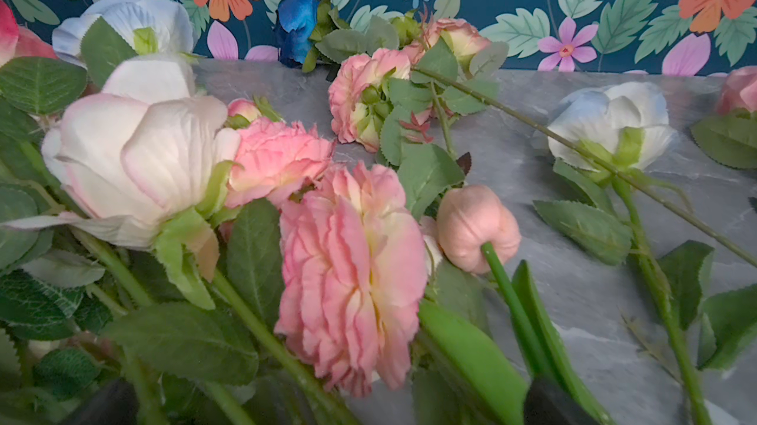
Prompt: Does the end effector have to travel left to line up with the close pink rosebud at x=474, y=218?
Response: no

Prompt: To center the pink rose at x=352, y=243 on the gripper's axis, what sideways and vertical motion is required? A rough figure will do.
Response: 5 mm right / 9 mm up

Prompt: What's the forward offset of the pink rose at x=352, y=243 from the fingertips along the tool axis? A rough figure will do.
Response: 46 mm

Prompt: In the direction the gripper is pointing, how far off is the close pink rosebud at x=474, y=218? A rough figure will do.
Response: 88 mm

